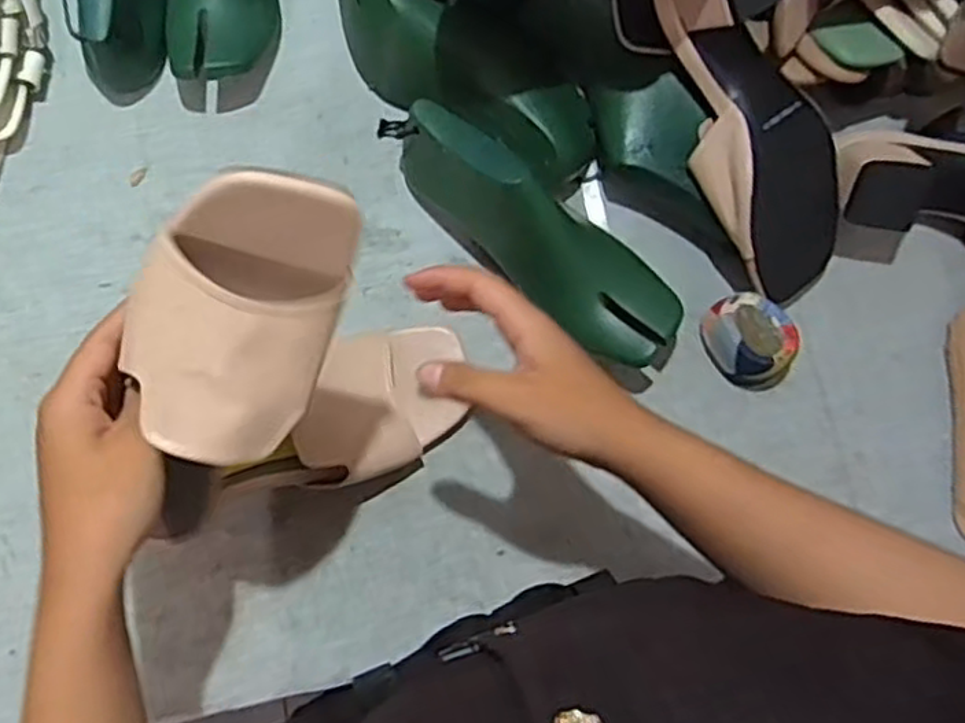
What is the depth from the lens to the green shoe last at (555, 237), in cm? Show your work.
Edges: (402, 127), (670, 351)
Real span parallel to the image plane: about 24.5 cm
Span in the image = sqrt((670 - 402)^2 + (351 - 127)^2) = 349 px
Focal length: about 840 px
Depth = focal length * real span / span in the image = 840 * 24.5 / 349 = 59.0 cm
